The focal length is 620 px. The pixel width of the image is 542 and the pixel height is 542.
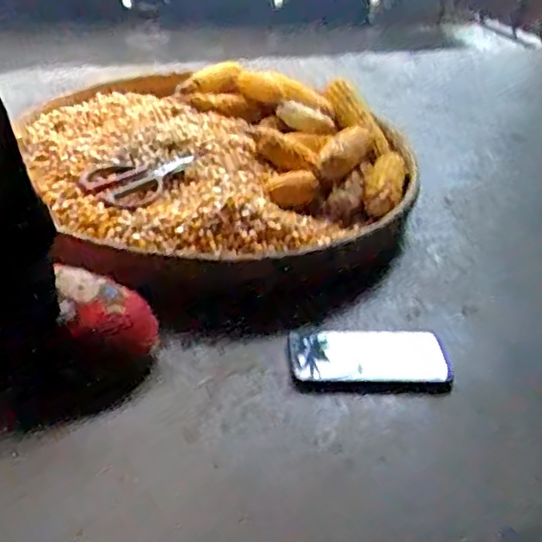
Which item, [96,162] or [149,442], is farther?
[96,162]

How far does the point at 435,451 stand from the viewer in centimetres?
55.8

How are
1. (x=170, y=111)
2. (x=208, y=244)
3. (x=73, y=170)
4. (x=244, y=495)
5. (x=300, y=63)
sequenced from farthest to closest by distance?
(x=300, y=63)
(x=170, y=111)
(x=73, y=170)
(x=208, y=244)
(x=244, y=495)

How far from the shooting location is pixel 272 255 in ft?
2.39

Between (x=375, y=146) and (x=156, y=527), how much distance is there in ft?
2.05

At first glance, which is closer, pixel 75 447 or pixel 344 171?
pixel 75 447

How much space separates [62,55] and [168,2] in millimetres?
490

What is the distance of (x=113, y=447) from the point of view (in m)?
0.53

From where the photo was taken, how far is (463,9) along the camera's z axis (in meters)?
2.32

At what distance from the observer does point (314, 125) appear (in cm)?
95.0

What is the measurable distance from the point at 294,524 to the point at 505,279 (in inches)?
18.01

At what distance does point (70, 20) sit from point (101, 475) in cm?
234.6

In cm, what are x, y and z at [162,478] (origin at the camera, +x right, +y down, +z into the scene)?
(-9.2, 17.5, 52.1)

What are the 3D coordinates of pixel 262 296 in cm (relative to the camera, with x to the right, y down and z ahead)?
(-1.0, 2.9, 70.3)

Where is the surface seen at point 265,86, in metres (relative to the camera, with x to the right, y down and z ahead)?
(-0.008, -0.309, 1.039)

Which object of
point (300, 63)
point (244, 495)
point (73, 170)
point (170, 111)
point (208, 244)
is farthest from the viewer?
point (300, 63)

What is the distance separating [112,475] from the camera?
0.51m

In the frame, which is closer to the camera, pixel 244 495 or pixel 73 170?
pixel 244 495

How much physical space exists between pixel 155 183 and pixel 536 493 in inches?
22.23

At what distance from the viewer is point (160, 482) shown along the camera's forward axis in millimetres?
518

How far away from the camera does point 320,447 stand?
0.56 meters

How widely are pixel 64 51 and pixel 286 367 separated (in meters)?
2.17

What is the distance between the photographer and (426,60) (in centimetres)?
154.0
